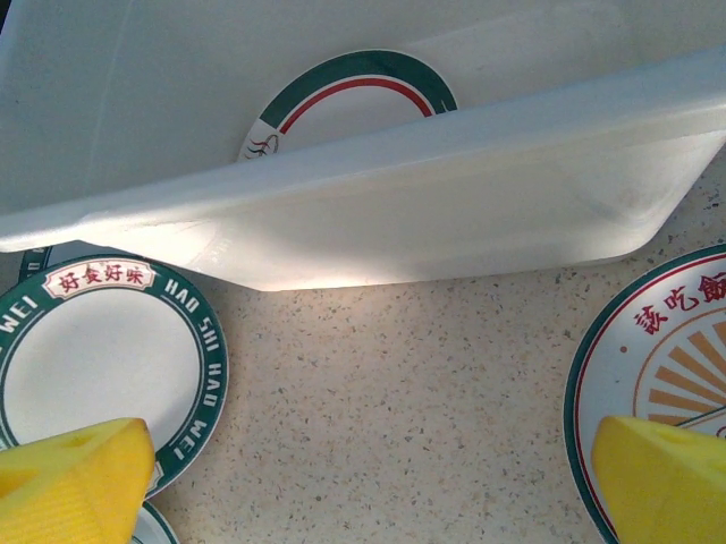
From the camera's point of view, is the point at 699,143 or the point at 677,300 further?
the point at 677,300

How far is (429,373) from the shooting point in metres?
0.271

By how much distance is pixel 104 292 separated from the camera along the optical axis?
0.347 metres

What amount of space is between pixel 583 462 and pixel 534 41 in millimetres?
267

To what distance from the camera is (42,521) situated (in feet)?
0.211

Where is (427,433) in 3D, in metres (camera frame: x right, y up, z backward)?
(0.037, -0.093, -0.262)

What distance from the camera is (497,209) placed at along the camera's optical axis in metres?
0.158

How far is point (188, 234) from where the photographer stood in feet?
0.591

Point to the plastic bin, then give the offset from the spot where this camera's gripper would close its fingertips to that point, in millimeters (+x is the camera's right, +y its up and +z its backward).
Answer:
(431, 193), offset (20, 62, -51)

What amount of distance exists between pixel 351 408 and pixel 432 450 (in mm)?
58

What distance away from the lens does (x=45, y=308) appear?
33.9 centimetres

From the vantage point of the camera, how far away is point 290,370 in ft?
1.020

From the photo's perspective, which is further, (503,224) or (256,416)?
(256,416)

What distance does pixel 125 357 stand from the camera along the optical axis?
353mm

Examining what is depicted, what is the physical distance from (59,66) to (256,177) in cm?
19.8

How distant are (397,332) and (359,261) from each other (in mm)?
74

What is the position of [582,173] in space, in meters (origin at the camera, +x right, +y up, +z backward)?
(0.064, 0.030, -0.129)

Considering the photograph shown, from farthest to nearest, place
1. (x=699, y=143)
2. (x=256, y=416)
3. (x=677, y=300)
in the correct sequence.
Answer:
(x=256, y=416) > (x=677, y=300) > (x=699, y=143)
